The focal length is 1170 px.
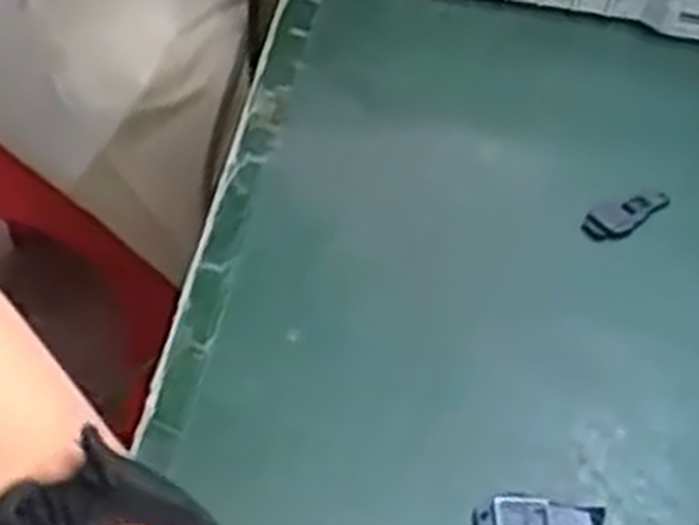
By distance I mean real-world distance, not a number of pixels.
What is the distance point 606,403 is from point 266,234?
0.446 ft

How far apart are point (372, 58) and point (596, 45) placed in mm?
109

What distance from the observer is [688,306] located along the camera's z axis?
41.9 centimetres

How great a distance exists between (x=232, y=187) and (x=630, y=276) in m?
0.15

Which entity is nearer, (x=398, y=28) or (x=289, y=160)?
(x=289, y=160)

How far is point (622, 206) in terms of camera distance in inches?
17.74

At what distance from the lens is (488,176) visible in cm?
46.6

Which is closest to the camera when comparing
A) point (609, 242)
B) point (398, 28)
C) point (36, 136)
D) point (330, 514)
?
point (330, 514)

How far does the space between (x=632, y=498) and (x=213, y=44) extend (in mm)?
498

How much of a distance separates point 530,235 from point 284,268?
96mm

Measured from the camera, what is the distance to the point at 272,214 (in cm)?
44.0

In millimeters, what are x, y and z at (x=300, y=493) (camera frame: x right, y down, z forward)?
(-15, 71, 364)

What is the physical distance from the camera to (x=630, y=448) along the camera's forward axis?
37.9 centimetres

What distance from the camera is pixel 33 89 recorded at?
2.527ft

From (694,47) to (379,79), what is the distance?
15.2 centimetres

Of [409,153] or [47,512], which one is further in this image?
[409,153]

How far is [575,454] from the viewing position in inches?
14.92

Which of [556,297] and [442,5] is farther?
[442,5]

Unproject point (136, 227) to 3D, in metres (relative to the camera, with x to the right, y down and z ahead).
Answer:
(-0.142, -0.023, 0.779)

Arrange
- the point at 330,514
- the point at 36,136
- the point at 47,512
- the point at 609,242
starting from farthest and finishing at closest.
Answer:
the point at 36,136
the point at 609,242
the point at 330,514
the point at 47,512

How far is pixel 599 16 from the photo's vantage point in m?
0.54

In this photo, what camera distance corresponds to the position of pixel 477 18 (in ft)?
1.76

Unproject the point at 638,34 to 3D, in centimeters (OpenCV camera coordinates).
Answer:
(13.5, -10.6, 53.9)
